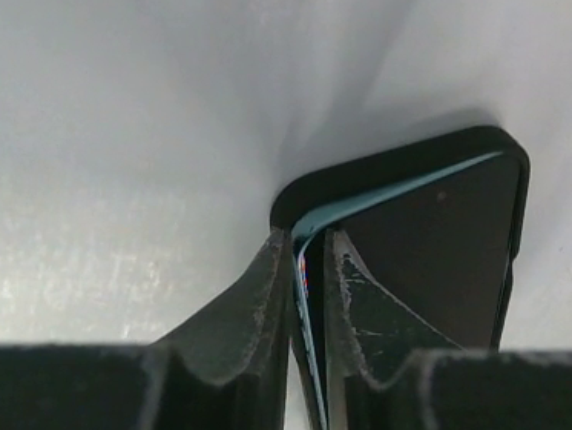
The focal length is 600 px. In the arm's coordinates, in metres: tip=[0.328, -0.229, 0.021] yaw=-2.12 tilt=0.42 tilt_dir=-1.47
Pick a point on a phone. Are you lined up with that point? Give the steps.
Phone: pixel (428, 211)
Spot straight below the gripper: (293, 223)
Offset right in the picture ≈ 0.036 m
Offset up in the picture ≈ -0.001 m
Picture right, in the arm's axes = (cos(yaw), sin(yaw)) = (cos(-2.12), sin(-2.12)) = (-0.522, -0.853)
Picture up, in the arm's axes = (-sin(yaw), cos(yaw)) = (0.853, -0.522)
Move = offset right × picture right + offset up × picture up = 0.036 × (-0.522, -0.853) + (-0.001) × (0.853, -0.522) = (-0.020, -0.030) m
New position = tip + move = (0.328, -0.229) + (-0.020, -0.030) = (0.308, -0.259) m
Distance to move = √((-0.020)² + (-0.030)²) = 0.036 m
Lined up (within 0.02 m)? 0.036 ≥ 0.02, so no
